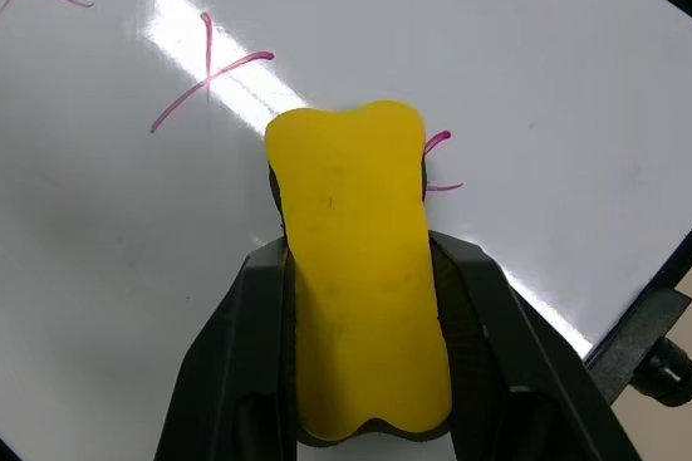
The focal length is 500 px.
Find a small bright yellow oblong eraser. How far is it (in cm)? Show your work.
Pixel: (357, 274)
Opposite edges: (342, 110), (374, 419)
Span in pixels = √((374 - 342)² + (419 - 110)²) = 311 px
Real span ≈ 5.9 cm
Depth = focal length · real span / span in pixels = 500 · 5.9 / 311 = 9.5 cm
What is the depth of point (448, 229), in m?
0.123
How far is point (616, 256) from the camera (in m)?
0.118
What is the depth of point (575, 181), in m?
0.122
